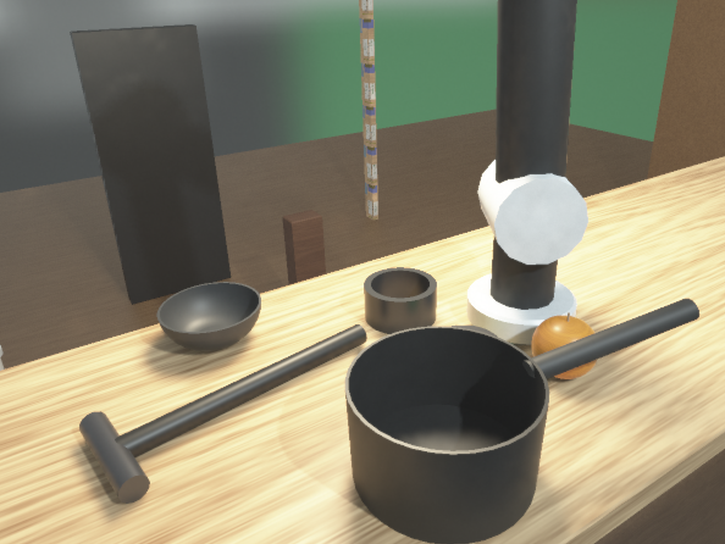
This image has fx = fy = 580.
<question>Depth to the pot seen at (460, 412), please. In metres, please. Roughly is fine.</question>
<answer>0.60 m</answer>
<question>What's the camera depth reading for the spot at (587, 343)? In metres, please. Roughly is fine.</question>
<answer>0.52 m</answer>
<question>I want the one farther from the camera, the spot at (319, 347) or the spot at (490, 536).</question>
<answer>The spot at (319, 347)</answer>
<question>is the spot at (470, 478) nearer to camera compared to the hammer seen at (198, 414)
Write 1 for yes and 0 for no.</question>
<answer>1</answer>
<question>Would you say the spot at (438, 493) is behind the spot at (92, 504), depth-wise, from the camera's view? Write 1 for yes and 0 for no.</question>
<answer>0</answer>
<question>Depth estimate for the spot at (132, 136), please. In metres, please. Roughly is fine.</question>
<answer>2.42 m</answer>
